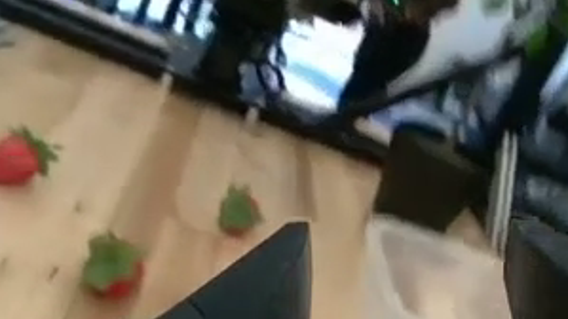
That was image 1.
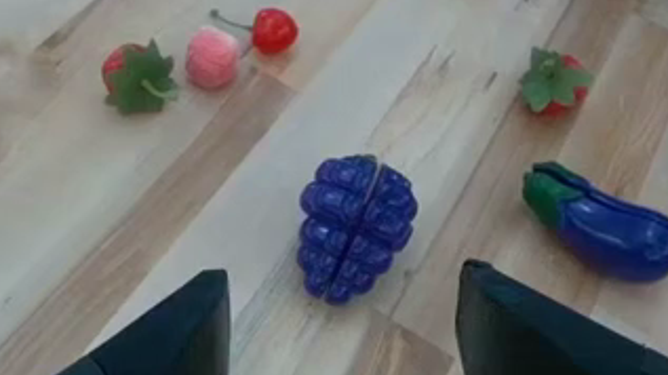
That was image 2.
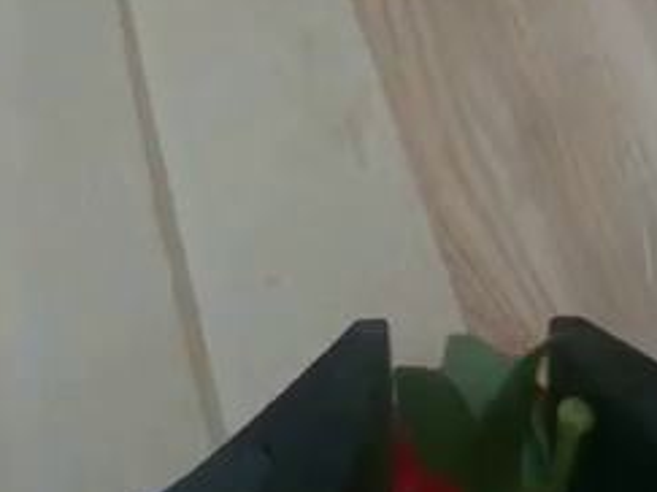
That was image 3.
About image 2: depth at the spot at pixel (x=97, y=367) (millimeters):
70
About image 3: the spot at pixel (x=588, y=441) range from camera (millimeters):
89
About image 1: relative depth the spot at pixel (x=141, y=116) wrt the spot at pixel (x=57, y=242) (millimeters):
224
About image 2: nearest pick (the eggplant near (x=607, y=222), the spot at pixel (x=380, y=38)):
eggplant near (x=607, y=222)
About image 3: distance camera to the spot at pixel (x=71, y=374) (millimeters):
161
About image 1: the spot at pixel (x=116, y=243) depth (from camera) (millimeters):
369
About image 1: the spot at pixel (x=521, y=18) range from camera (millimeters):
597
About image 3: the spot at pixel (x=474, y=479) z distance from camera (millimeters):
108
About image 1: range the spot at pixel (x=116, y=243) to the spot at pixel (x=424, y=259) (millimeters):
204
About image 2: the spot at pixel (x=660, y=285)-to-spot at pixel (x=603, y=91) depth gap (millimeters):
61
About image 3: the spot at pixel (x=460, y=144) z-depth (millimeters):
145
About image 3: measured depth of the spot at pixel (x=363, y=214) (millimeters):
148
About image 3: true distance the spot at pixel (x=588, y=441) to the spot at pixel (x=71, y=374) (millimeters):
102
